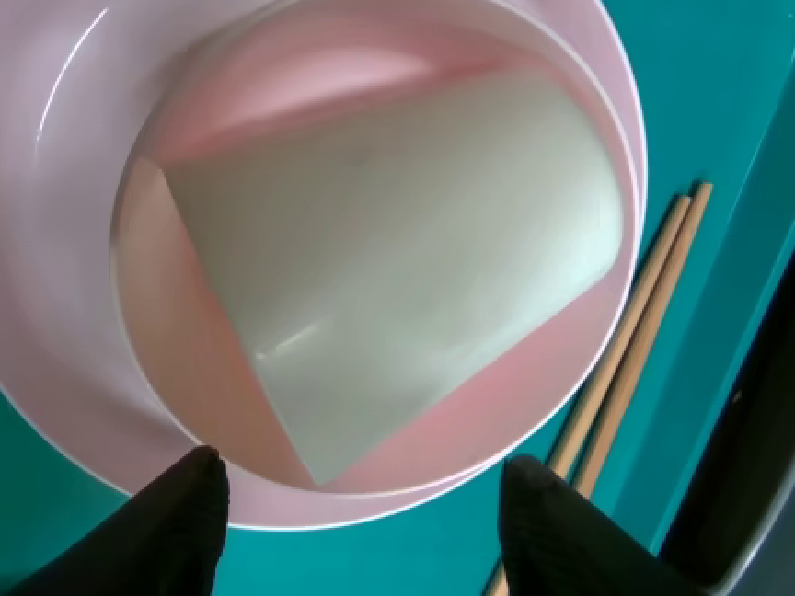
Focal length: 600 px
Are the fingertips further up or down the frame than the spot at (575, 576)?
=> Up.
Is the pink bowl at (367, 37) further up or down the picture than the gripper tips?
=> Up.
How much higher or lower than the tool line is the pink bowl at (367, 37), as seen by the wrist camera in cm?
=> Up 5.9 cm.
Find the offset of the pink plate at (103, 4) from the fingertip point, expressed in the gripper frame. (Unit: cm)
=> Left 6.1 cm, up 6.6 cm, forward 8.3 cm.
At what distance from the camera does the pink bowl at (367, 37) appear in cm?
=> 14.2 cm.
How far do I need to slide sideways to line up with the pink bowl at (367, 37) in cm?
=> Right 0.1 cm.
